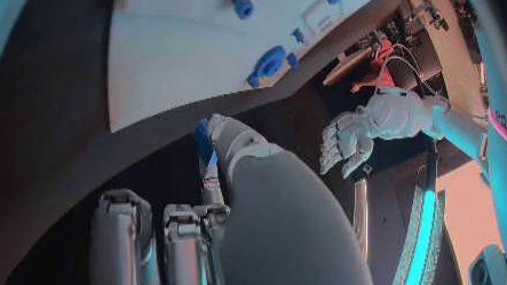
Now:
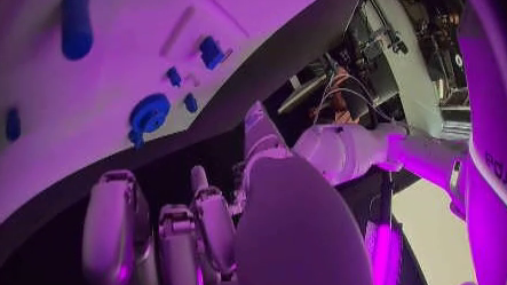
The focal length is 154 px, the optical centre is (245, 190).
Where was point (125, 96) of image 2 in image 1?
[268, 40]
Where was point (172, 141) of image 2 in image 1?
[256, 97]
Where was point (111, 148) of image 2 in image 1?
[231, 86]
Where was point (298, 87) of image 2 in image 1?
[343, 60]
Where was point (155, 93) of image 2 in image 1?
[280, 45]
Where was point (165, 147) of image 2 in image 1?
[250, 101]
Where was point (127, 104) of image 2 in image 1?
[264, 48]
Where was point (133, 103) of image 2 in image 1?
[267, 49]
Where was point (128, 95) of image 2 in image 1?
[270, 40]
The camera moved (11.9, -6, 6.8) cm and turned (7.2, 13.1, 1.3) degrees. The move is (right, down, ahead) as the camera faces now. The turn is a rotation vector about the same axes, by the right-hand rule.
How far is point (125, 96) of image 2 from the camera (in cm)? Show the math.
Same point in image 1: (268, 40)
Lens distortion: too large to triangulate
Estimated depth ≈ 12.9 cm
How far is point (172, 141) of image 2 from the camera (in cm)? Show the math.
Same point in image 1: (256, 97)
Lens distortion: too large to triangulate
Estimated depth ≈ 36.4 cm
